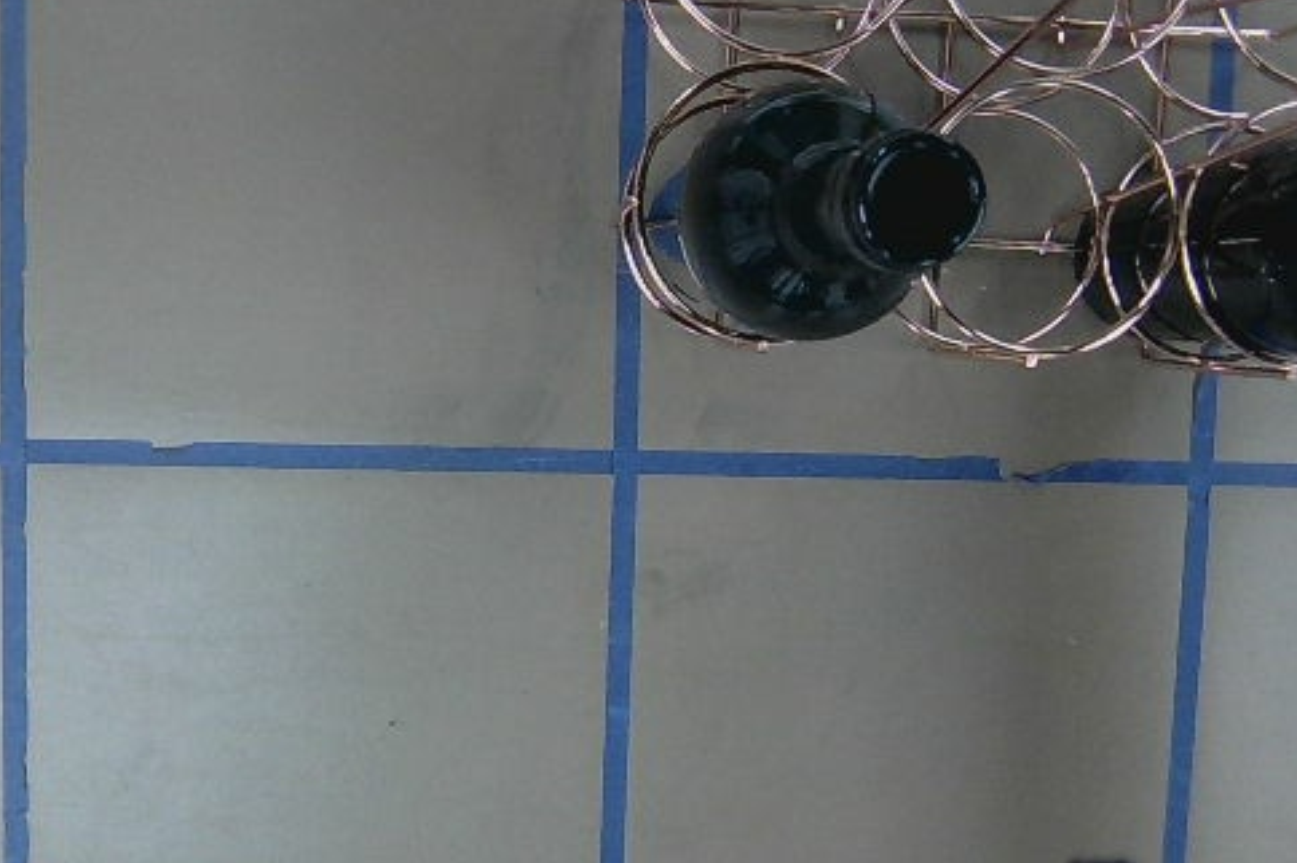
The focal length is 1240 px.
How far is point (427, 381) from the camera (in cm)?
49.8
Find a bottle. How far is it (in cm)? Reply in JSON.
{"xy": [821, 202], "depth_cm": 27.2}
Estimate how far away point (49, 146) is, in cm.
48.5
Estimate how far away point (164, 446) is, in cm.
49.7
